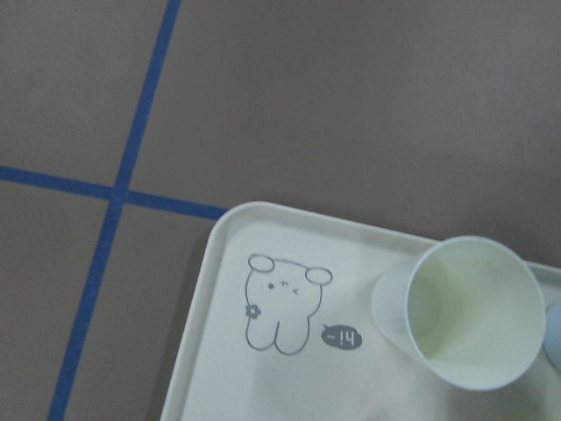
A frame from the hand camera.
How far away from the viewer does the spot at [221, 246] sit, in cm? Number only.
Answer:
26.5
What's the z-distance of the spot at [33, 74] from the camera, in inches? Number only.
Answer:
10.8
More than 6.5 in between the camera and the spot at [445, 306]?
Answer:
Yes
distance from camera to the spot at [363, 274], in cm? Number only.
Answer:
27.2
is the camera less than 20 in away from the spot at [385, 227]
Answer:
Yes
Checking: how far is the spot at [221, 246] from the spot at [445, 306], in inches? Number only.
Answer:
6.0
